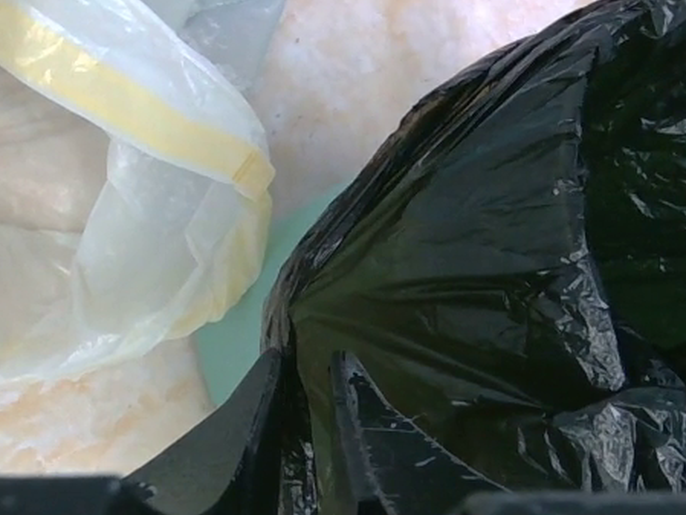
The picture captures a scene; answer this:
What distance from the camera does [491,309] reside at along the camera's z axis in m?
0.139

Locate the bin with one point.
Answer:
(248,335)

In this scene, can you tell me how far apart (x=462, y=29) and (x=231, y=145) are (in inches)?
12.64

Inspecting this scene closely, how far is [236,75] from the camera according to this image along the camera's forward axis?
1.126ft

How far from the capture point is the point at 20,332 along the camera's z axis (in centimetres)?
26.8

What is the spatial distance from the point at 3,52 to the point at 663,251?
0.865 ft

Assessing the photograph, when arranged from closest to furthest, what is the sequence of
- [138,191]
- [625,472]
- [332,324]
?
[625,472] → [332,324] → [138,191]

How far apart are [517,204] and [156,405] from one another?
10.08 inches

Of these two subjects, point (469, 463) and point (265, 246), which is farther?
point (265, 246)

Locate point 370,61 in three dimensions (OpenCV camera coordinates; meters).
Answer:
(0.018, -0.132, 0.455)

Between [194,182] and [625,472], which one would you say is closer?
[625,472]

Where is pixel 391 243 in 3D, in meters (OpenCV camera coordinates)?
(0.011, -0.003, 0.152)

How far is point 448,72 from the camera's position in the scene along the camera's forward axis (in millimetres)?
492

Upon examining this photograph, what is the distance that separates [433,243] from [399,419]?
5.4 centimetres

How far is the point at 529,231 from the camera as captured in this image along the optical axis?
13.5 centimetres

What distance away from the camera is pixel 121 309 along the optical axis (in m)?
0.263

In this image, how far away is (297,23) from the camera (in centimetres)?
42.6

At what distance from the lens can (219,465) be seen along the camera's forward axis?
8.2 cm
